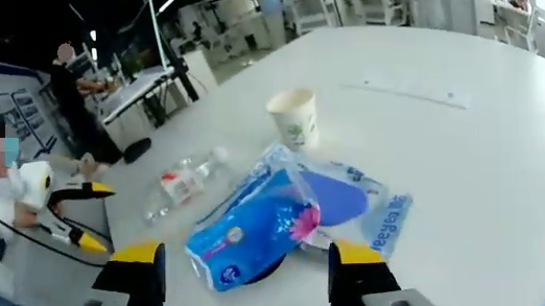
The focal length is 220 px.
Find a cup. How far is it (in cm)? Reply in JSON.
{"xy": [295, 118], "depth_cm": 30.6}
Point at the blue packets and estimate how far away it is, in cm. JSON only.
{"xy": [256, 226], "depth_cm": 21.8}
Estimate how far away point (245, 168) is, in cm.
36.6
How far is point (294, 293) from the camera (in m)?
0.180
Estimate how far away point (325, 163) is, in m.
0.293
